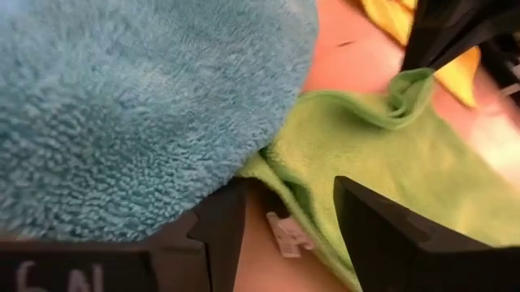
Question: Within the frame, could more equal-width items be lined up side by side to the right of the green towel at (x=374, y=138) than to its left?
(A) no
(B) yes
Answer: (A) no

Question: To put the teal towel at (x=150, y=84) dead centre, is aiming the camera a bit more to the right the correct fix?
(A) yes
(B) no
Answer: (B) no

